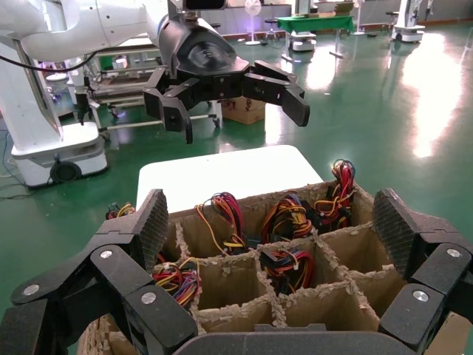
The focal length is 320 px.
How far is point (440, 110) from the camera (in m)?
3.155
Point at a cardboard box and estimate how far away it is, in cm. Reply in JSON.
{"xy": [242, 110], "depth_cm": 291.1}
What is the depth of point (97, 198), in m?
2.168
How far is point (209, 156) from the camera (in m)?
1.159
